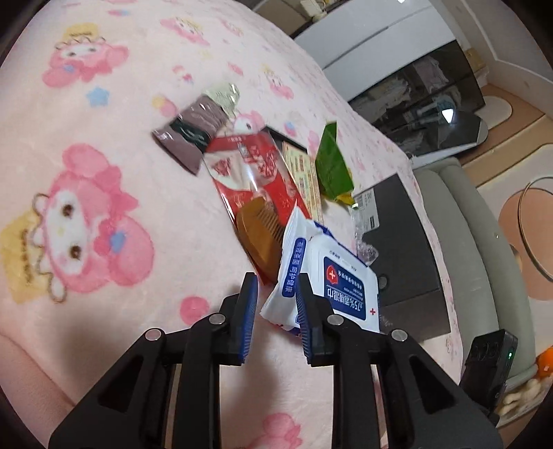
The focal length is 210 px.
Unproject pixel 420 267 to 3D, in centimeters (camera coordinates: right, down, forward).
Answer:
(17.9, 5.2, 21.3)

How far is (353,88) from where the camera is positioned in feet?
5.116

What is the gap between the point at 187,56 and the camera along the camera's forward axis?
17.1 cm

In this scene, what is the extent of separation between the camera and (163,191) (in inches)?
4.65

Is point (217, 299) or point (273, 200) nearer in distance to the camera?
point (217, 299)

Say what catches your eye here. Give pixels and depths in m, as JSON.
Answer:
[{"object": "brown tube", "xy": [194, 135], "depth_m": 0.145}, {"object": "green wrapper", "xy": [332, 162], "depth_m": 0.253}, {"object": "red packet", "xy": [252, 166], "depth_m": 0.191}, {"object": "wipes pack", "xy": [328, 276], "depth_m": 0.165}, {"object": "yellow card", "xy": [304, 176], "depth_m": 0.236}, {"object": "wooden comb", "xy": [259, 235], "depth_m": 0.157}]

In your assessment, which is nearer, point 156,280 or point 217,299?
point 156,280

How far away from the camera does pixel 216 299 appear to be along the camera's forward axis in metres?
0.119

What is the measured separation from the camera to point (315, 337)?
0.073 metres

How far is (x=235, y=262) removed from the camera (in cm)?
14.1

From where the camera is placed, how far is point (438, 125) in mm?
1582

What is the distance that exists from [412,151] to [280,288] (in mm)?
2526

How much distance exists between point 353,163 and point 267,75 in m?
0.295

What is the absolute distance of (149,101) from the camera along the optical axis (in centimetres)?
12.4

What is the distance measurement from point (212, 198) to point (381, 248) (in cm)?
24.1

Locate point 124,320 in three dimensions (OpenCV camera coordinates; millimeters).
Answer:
(-73, 46, 76)

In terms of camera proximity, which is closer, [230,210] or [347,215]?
[230,210]

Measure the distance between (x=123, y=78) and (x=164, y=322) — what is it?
0.590 feet
